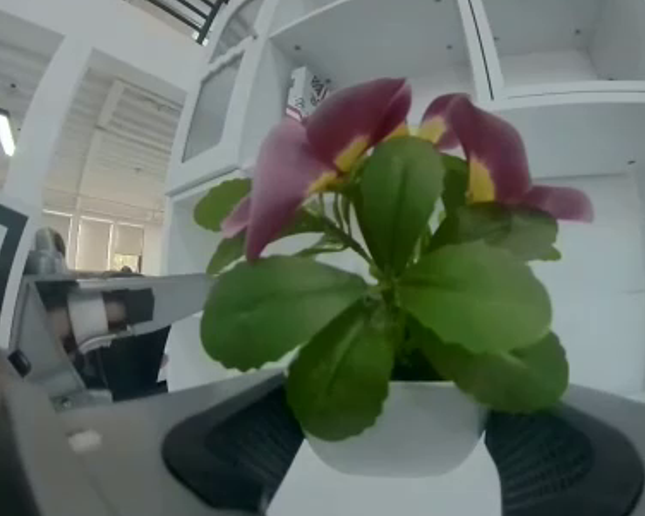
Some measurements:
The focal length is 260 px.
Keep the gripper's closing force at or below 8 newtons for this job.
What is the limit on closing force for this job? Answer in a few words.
8 newtons
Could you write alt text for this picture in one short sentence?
A plant with pink and yellow flowers in a white pot stands in front of white shelving.
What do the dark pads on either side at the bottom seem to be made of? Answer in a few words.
Black rubber or plastic
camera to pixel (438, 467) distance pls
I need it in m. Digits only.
0.071
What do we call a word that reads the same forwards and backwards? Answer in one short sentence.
A word that reads the same both ways is called a palindrome.
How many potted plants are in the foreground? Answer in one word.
One
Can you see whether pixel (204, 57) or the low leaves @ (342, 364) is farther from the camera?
pixel (204, 57)
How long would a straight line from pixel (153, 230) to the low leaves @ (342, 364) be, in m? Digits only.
5.056
